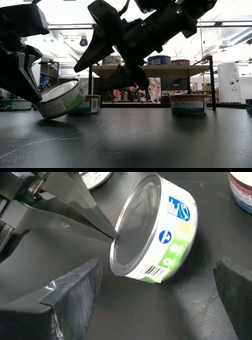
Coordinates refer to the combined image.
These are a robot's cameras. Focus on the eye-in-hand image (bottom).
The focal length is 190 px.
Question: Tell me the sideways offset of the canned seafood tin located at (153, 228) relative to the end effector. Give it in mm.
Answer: left 4 mm

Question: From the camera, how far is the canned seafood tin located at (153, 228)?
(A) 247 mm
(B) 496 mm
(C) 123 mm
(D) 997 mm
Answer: C

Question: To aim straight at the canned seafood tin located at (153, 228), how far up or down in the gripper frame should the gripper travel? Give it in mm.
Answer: up 17 mm

